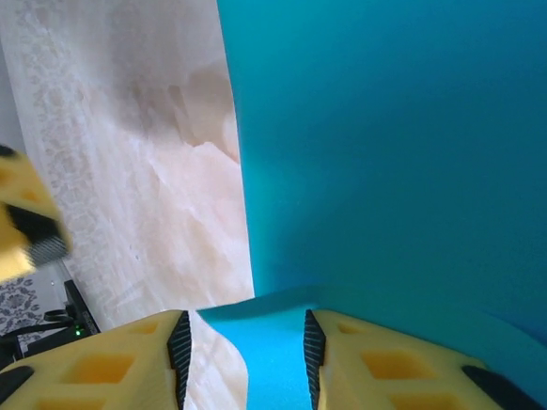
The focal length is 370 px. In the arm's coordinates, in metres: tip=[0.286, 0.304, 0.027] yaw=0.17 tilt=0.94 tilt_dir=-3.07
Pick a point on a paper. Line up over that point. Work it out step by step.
Paper: pixel (387, 128)
Going straight down, the gripper lands at: (280, 311)
Gap right in the picture ≈ 0.020 m
Gap up in the picture ≈ 0.052 m
Picture right, in the arm's axes = (cos(yaw), sin(yaw)) = (cos(0.17), sin(0.17)) = (0.986, 0.169)
Picture up, in the arm's axes = (-sin(yaw), cos(yaw)) = (-0.169, 0.986)
Move = gap right × picture right + gap up × picture up = 0.020 × (0.986, 0.169) + 0.052 × (-0.169, 0.986) = (0.011, 0.055) m
Goal = tip + move = (0.286, 0.304) + (0.011, 0.055) = (0.297, 0.359) m
Distance to move = √(0.011² + 0.055²) = 0.056 m
Lined up before moving (within 0.02 m)? 0.056 ≥ 0.02, so no
